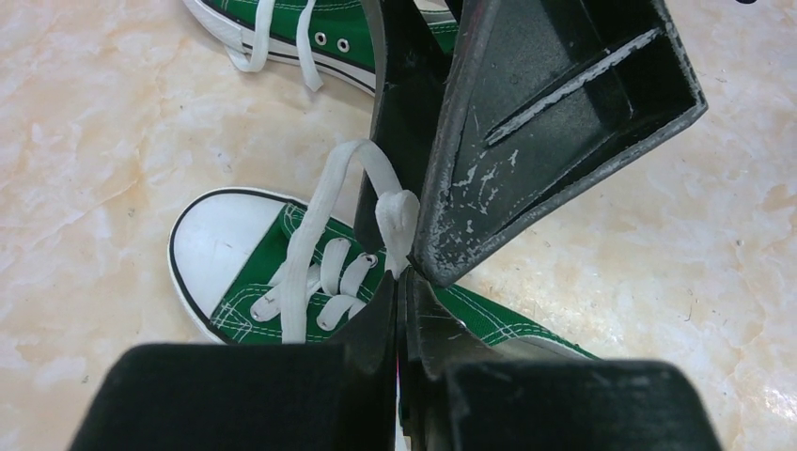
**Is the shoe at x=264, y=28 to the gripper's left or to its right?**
left

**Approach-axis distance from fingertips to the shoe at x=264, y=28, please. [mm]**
203 mm

